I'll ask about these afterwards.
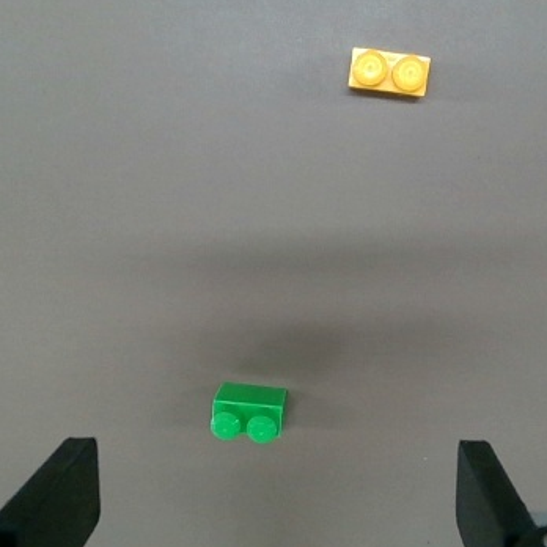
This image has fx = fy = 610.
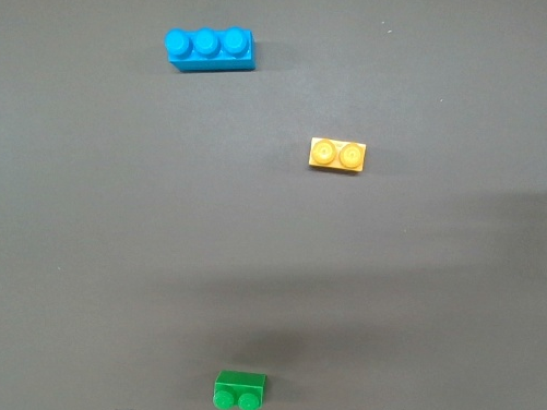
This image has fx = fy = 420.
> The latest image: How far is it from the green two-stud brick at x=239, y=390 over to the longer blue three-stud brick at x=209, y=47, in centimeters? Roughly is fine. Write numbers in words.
Forty-one centimetres
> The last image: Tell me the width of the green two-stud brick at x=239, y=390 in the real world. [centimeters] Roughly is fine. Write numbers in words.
Six centimetres
